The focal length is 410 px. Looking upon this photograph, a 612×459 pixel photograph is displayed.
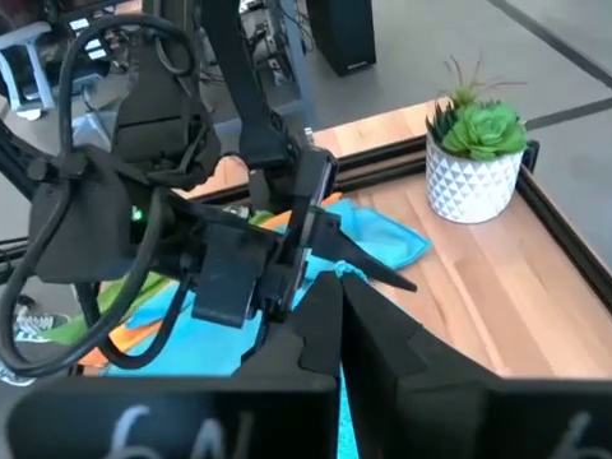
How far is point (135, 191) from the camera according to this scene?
23.8cm

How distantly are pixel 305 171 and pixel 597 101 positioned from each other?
230.9 cm

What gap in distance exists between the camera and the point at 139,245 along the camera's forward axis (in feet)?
0.735

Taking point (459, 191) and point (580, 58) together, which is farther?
point (580, 58)

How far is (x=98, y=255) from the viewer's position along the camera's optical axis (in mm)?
215

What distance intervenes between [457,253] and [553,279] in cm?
12.9

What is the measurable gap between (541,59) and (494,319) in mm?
2329

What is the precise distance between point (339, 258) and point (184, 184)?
117 millimetres

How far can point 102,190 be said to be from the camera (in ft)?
0.729

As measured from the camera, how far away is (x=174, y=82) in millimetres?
315

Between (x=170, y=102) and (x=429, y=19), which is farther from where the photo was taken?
(x=429, y=19)

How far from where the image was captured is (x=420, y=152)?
2.475 ft

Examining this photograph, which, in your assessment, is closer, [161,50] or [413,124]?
[161,50]

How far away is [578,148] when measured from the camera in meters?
1.828

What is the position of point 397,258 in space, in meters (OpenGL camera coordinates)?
(0.135, -0.043, -0.615)

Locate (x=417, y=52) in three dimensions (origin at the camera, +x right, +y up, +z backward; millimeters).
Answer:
(708, 1122, -2622)

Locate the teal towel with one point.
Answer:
[341,411]

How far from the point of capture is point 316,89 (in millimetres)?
2570
